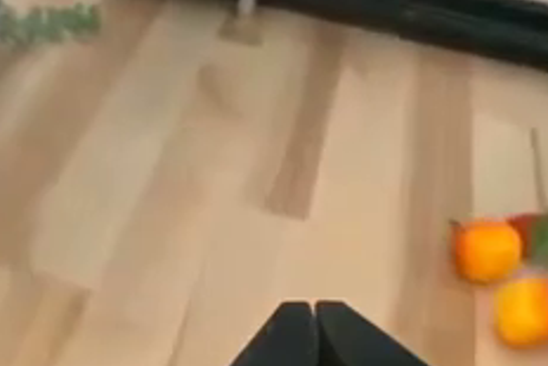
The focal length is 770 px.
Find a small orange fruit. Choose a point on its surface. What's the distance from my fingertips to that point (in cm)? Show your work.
Where the fingertips would meet: at (323, 334), depth ≈ 11.0 cm
Small orange fruit: at (487, 239), depth ≈ 37.5 cm
Forward = object depth − fingertip depth = 37.5 − 11.0 = 26.5 cm
Right of the fingertips ≈ 10.5 cm
Down from the fingertips ≈ 0.0 cm
Straight-line distance = √(forward² + right² + down²) = √(26.5² + 10.5² + 0.0²) = 28.5 cm
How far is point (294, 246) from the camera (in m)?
0.388
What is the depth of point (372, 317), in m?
0.360
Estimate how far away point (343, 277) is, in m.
0.377
